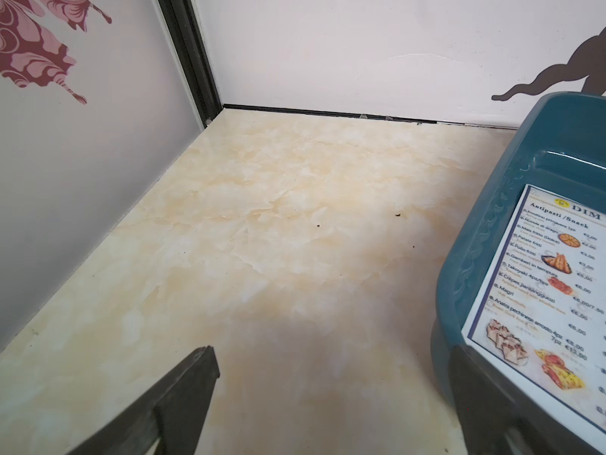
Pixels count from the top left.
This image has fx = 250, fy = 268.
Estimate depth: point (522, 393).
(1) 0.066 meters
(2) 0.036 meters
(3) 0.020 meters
1
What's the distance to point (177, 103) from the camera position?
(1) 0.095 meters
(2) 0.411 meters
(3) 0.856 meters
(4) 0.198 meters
2
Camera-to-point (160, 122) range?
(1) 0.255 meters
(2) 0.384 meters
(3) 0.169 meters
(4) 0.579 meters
2
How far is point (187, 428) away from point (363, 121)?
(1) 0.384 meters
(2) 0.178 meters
1
